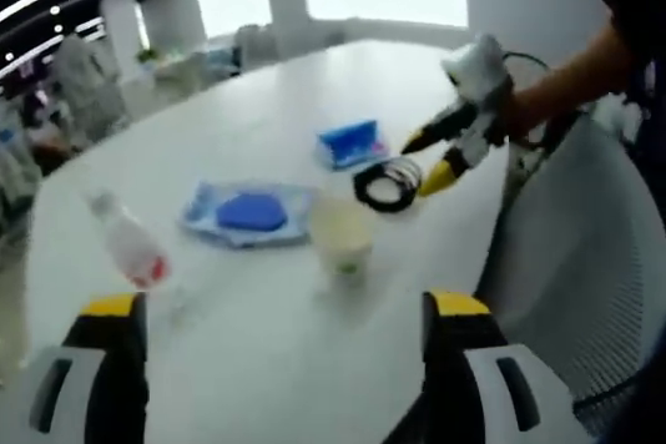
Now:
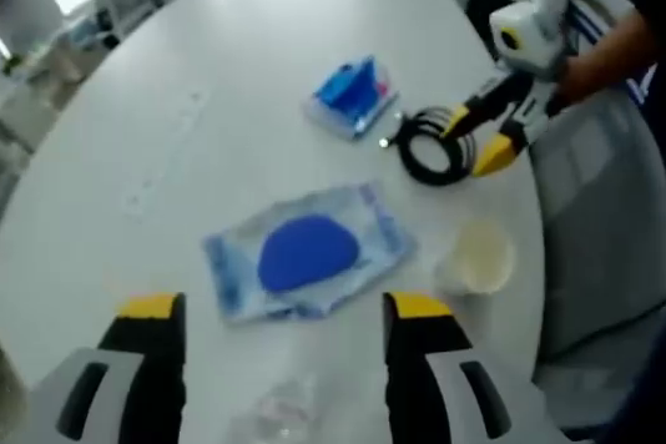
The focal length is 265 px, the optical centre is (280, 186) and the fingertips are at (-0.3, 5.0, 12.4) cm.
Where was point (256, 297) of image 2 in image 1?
[207, 221]
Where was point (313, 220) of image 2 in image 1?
[270, 198]
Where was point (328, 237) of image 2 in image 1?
[271, 209]
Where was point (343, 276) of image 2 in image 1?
[261, 232]
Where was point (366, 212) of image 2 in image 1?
[302, 204]
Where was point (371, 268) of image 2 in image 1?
[278, 233]
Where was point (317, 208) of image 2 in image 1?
[276, 192]
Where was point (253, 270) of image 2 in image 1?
[216, 207]
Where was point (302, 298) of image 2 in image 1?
[229, 233]
